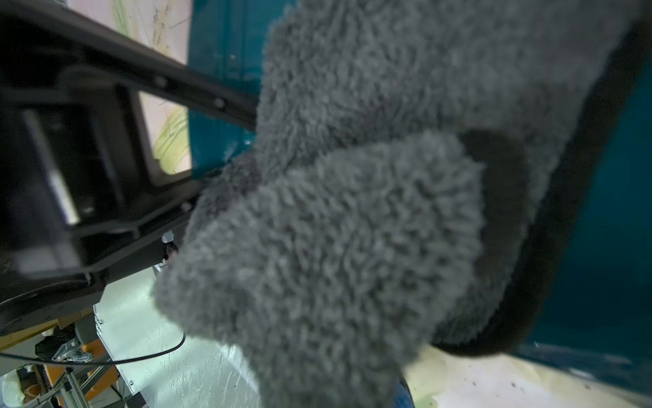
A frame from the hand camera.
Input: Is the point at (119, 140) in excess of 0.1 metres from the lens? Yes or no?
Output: No.
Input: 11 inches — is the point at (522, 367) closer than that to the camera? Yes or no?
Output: Yes.
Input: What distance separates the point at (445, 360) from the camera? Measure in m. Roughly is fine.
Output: Depth: 0.13 metres.
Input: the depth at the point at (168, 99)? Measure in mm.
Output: Looks like 68 millimetres.
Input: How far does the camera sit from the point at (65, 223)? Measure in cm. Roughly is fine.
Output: It's 6 centimetres away.
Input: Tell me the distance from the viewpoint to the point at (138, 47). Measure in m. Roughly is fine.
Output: Around 0.06 metres.
